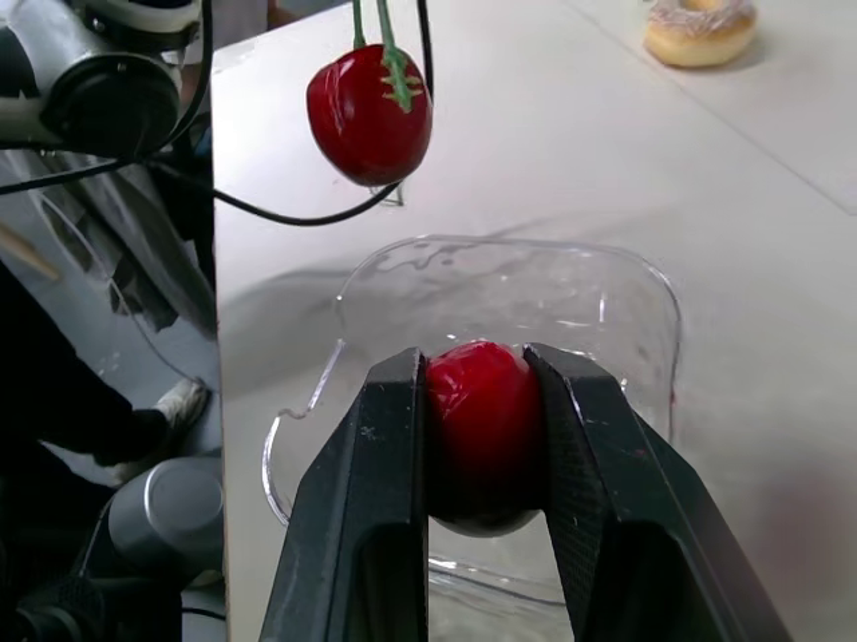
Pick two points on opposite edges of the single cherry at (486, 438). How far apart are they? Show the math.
Physical size ≈ 3.1 cm
Opposite edges: (485, 341), (487, 535)
Size in pixels = √((487 − 485)² + (535 − 341)²) = 194 px
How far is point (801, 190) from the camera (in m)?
0.316
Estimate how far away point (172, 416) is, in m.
1.194
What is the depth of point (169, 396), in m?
1.233
